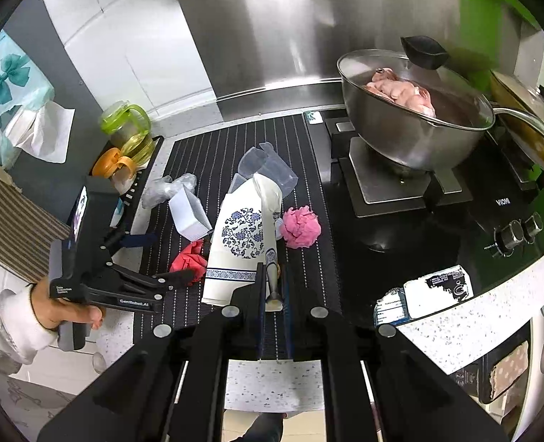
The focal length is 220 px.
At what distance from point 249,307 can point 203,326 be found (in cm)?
2.2

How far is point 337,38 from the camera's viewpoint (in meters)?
0.302

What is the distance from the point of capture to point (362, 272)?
24.8 centimetres

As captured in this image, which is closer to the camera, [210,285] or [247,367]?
[210,285]

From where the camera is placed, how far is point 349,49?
320 millimetres

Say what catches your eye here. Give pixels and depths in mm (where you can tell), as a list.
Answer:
- blue-patterned white bag [241, 241]: 163 mm
- clear cup [268, 166]

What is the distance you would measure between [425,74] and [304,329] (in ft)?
1.300

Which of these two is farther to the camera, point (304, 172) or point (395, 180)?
point (304, 172)

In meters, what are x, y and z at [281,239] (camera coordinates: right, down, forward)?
(0.013, 0.024, 0.297)

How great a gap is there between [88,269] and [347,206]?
31.5 cm

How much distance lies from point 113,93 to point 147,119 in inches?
5.40

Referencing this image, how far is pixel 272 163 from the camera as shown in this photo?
0.293 meters

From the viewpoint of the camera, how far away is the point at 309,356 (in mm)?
65

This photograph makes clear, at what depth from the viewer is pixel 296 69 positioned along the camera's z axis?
0.370 m

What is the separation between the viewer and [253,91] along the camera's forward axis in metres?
0.409

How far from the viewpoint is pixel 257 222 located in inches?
6.52

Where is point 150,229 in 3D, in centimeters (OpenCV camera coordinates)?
(-21.6, 1.7, 34.9)

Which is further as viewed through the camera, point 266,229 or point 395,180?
point 395,180
